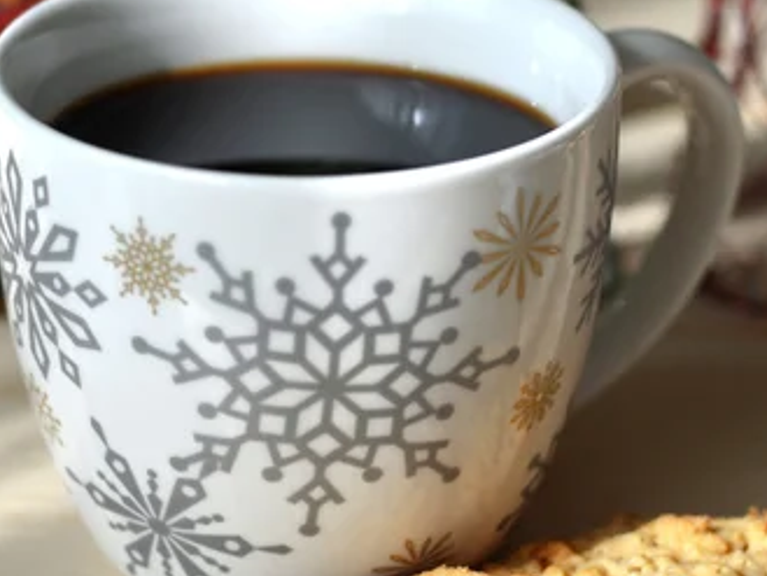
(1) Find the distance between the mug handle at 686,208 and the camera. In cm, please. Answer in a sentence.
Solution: The mug handle at 686,208 lies at roughly 48.6 cm from the camera.
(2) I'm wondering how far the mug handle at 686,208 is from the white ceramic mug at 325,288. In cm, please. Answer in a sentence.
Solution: The real-world distance between the white ceramic mug at 325,288 and the mug handle at 686,208 is approximately 9.0 cm.
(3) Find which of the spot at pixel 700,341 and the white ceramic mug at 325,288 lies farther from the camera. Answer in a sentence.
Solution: Between the spot at pixel 700,341 and the white ceramic mug at 325,288, the object deeper in the scene is the spot at pixel 700,341.
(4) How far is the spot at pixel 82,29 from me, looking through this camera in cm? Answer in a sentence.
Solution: Relative to the camera, the spot at pixel 82,29 sits at a depth of 46.4 cm.
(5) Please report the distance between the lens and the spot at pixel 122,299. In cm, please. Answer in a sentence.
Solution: The spot at pixel 122,299 sits 42.4 cm from the camera.
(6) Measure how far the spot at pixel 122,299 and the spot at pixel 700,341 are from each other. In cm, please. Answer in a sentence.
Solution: The estimated distance from the spot at pixel 700,341 to the spot at pixel 122,299 is 15.9 cm.
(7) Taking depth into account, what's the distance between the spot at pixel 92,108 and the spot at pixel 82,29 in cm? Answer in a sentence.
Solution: As the crow flies, the spot at pixel 92,108 to the spot at pixel 82,29 is 1.2 cm.
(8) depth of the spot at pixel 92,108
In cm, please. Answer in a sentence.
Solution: The estimated depth of the spot at pixel 92,108 from the camera is 46.4 cm.
